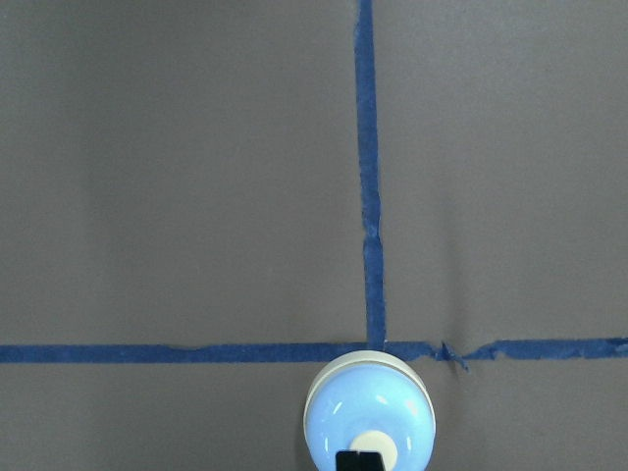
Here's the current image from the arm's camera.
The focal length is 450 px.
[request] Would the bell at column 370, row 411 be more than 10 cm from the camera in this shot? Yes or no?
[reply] Yes
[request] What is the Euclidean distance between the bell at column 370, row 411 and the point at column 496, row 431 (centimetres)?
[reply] 8.5 cm
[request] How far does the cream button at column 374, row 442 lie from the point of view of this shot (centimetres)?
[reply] 18.1 cm
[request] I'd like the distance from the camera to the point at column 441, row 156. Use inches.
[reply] 9.0 in
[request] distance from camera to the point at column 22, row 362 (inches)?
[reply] 9.7 in
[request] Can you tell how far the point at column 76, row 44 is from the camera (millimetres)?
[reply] 243 mm
